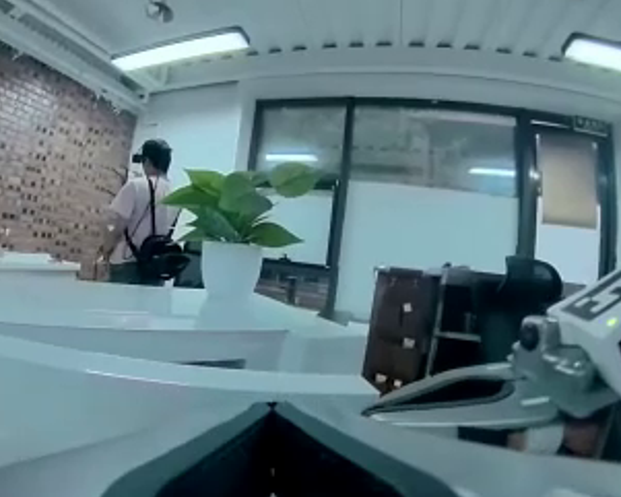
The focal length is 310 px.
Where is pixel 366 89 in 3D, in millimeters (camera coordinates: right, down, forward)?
(537, -1490, 2755)

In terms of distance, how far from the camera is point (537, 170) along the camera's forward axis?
2541mm

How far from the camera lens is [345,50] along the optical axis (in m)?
2.519

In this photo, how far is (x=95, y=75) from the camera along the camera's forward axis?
7.926ft

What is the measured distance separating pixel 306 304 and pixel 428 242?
123.8 centimetres

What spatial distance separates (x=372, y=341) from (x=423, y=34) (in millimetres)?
2395

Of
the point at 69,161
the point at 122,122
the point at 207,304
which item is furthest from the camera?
the point at 122,122

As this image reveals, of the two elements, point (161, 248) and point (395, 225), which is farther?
point (395, 225)

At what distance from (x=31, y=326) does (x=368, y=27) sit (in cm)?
285.0

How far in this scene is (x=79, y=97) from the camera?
7.736ft

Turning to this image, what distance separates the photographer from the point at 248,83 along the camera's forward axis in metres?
2.826

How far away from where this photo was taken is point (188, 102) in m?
2.978

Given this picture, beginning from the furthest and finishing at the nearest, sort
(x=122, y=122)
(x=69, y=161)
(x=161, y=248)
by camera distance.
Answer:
(x=122, y=122), (x=69, y=161), (x=161, y=248)

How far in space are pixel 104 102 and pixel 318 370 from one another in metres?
3.552

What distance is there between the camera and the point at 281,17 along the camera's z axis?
85.99 inches

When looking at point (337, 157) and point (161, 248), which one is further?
point (337, 157)

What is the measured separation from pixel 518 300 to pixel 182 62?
3496mm

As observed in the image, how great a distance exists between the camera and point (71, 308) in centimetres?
26.6

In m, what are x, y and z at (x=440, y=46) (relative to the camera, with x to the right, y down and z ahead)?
(1.129, -1.720, 2.334)

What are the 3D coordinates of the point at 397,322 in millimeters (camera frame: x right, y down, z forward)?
(422, 357, 1470)

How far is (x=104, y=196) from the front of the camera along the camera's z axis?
9.236 feet

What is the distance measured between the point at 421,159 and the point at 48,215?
3411 millimetres

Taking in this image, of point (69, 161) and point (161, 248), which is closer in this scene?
point (161, 248)
